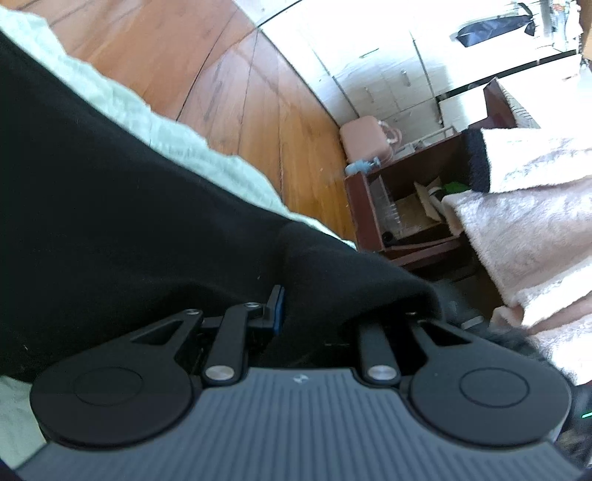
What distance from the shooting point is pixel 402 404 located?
5.1cm

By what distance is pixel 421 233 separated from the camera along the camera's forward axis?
107.7 cm

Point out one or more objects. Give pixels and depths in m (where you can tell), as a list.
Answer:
- fluffy pale pink garment (525, 229): 0.491 m
- wooden floor (258, 111): 0.585 m
- mint-green bedspread (130, 111)
- black garment (111, 222)
- dark red open shelf (369, 206): 1.054 m
- pink bag (364, 139): 1.319 m

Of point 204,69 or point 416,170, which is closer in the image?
point 204,69

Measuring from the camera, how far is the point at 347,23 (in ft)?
2.884

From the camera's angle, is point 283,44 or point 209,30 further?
point 283,44

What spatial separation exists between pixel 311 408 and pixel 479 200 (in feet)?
2.333

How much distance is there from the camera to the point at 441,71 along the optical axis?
41.18 inches

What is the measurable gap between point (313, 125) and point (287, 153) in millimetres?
392

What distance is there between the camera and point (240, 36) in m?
0.661

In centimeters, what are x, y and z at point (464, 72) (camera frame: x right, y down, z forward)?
(84.5, -89.6, 102.9)

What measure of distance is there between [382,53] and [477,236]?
0.962 metres

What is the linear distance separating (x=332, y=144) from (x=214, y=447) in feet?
3.880

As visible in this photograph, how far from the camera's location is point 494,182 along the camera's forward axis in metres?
0.533

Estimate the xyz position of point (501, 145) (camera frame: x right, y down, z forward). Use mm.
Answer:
(503, -251, 524)

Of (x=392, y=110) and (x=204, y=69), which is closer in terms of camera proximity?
(x=204, y=69)

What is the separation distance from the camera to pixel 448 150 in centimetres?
97.9

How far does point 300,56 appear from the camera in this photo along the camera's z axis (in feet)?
3.355
